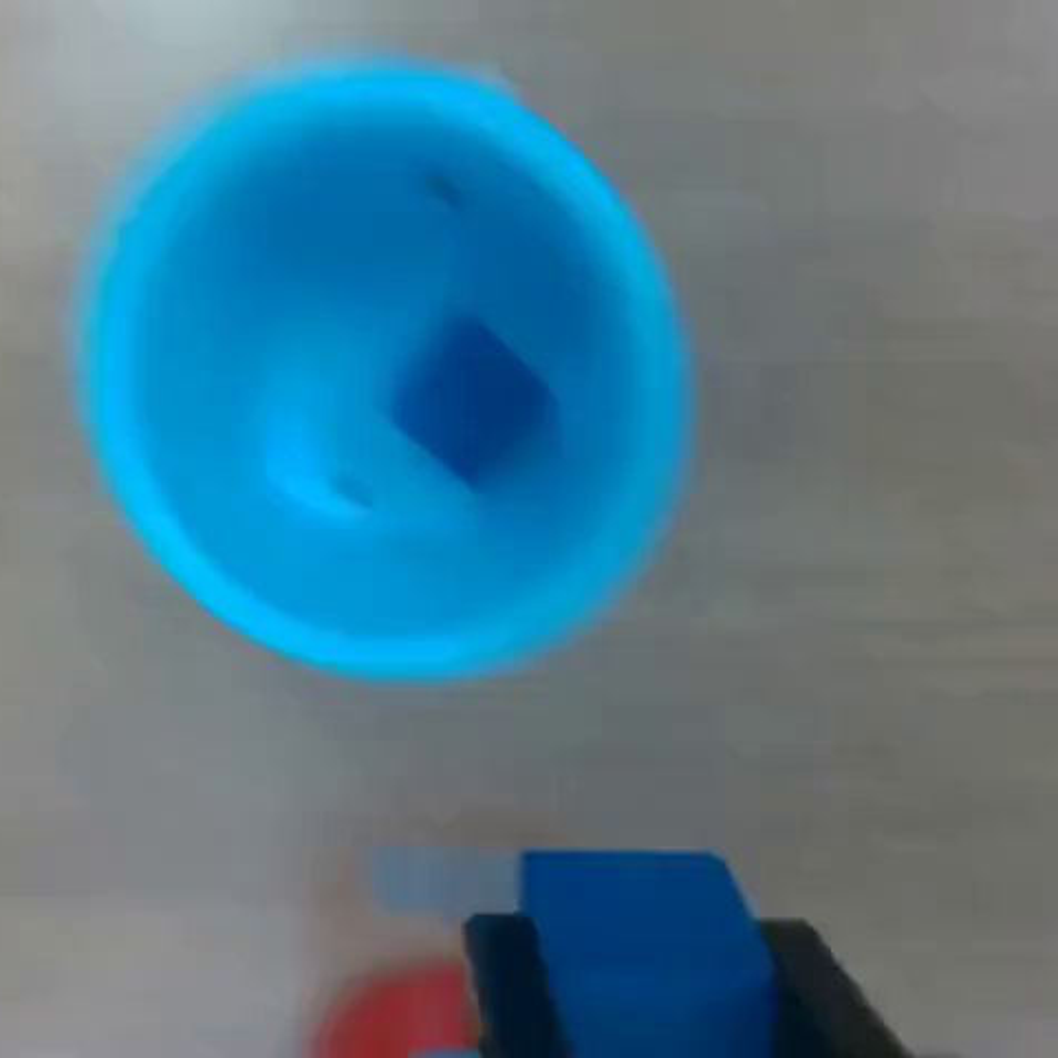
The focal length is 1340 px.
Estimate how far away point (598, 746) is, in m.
0.320
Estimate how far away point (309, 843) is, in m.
0.332
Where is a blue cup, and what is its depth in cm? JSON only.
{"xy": [384, 375], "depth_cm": 29.1}
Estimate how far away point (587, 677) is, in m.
0.315
